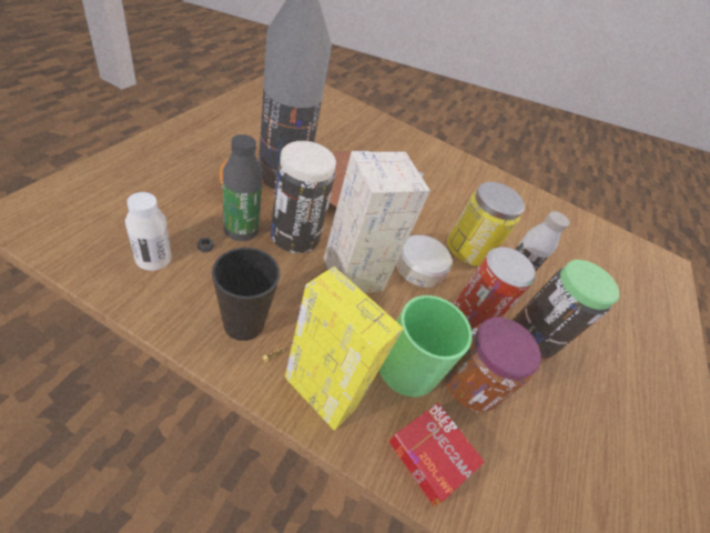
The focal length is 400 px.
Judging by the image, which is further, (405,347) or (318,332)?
(405,347)

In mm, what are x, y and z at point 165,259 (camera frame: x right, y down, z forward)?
(-249, -9, 532)

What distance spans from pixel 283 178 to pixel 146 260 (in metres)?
0.203

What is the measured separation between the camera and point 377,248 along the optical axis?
0.512 m

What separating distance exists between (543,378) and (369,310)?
1.159 feet

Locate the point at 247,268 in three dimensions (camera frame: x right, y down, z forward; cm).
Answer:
(-12.6, 0.2, 47.5)

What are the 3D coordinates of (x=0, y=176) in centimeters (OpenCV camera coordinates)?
(-139.4, -35.6, 159.0)

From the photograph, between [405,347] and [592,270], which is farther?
[592,270]

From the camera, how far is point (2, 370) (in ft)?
3.756

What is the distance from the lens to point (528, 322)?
22.03 inches

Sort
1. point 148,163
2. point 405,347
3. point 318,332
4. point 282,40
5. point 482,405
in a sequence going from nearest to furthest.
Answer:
point 318,332 < point 405,347 < point 482,405 < point 282,40 < point 148,163

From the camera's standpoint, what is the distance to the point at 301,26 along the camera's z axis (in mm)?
511

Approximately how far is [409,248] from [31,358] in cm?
121.1

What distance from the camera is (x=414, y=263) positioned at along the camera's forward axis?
60.1 cm

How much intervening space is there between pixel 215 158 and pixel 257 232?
19.3cm

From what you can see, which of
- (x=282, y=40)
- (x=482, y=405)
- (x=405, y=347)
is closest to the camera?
(x=405, y=347)

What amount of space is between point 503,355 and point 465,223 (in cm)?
25.5

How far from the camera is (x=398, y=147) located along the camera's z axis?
872mm

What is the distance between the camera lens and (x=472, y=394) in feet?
1.574

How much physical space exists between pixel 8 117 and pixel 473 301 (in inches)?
88.62

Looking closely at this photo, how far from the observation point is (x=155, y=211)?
479 mm

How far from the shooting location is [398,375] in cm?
47.6

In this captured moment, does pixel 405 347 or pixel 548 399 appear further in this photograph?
pixel 548 399
